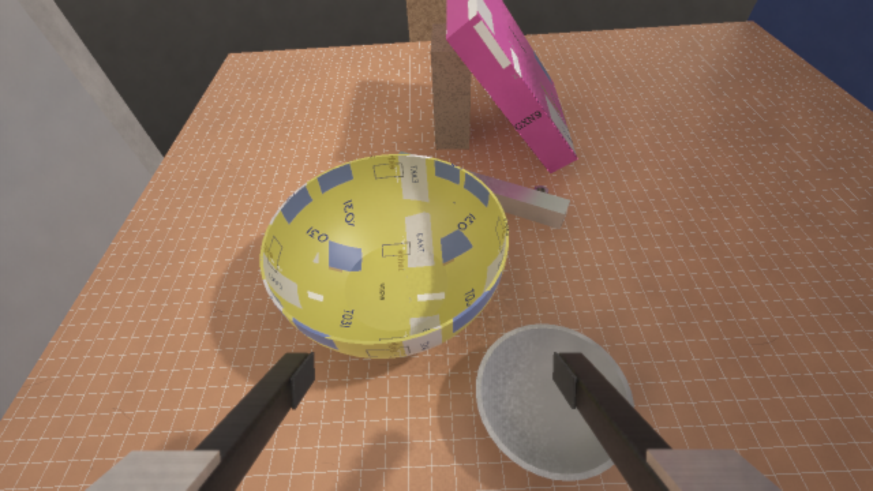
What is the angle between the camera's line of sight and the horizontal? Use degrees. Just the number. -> 50
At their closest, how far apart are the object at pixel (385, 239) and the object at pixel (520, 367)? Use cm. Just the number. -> 1.9
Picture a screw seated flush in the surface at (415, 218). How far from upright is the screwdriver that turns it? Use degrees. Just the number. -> 42
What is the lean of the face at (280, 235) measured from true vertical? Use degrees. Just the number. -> 7
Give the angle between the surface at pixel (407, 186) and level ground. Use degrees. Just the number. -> 67
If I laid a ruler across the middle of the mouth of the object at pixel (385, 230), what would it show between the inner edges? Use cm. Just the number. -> 15.6
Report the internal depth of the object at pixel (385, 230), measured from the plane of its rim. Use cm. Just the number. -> 6.1
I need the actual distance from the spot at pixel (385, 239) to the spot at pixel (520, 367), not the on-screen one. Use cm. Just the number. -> 14.8
